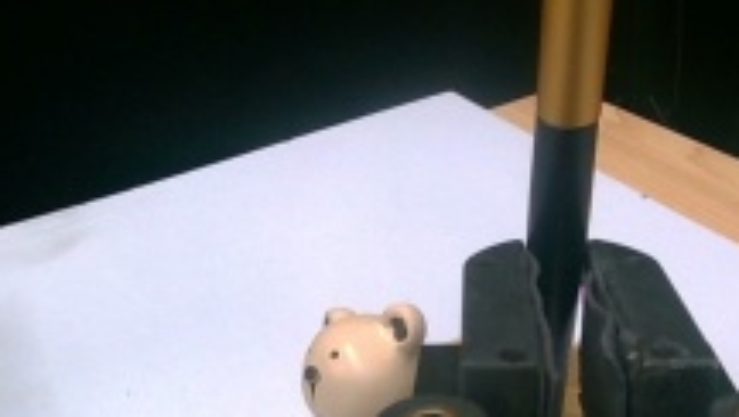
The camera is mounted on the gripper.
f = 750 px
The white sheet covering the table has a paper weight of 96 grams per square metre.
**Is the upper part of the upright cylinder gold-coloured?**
Yes, it is gold

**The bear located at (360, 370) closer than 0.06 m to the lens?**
No

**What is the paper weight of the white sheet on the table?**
The white sheet's paper weight is 96 grams per square metre.

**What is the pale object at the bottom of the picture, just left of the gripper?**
A toy bear's head

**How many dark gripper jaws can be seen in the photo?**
Two

